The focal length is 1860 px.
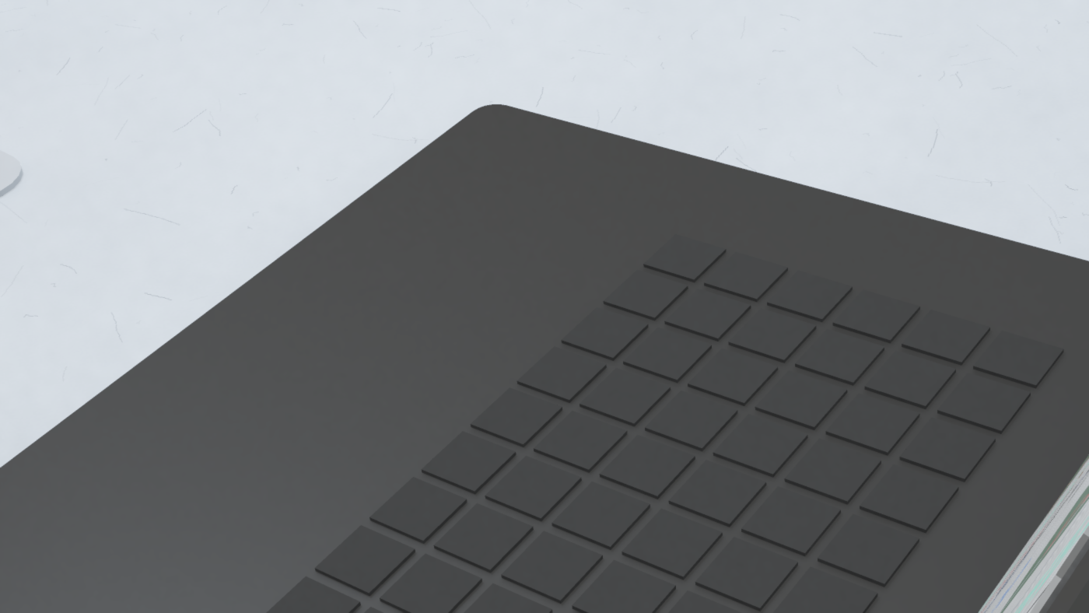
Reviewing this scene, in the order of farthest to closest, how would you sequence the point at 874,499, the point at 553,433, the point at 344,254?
the point at 344,254 > the point at 553,433 > the point at 874,499

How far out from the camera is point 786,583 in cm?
39.6

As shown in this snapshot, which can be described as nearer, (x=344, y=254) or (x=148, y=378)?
(x=148, y=378)

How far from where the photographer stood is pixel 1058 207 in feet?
1.71

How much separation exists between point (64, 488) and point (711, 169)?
202mm

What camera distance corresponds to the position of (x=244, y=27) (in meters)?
0.67

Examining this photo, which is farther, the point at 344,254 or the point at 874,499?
the point at 344,254

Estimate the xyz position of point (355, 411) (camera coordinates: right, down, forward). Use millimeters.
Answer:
(-47, 26, 461)

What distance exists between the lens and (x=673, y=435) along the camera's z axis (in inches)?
17.26

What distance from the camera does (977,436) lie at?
42.6 cm

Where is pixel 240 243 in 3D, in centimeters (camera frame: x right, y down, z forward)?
(-9.0, -1.9, 55.2)

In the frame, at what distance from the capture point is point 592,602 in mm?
396

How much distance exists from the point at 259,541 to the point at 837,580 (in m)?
0.13

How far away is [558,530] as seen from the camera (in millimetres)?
417

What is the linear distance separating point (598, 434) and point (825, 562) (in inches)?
2.69

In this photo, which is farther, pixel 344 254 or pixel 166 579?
pixel 344 254

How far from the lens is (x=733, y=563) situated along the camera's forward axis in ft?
1.32

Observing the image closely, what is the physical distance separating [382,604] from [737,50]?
0.908 feet

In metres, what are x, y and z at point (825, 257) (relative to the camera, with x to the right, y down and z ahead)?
(0.074, -0.013, 0.492)

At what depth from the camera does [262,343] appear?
48.9 cm

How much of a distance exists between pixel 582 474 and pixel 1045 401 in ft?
0.36

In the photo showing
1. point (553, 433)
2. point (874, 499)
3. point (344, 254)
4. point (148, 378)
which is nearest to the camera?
point (874, 499)

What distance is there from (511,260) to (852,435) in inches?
4.66
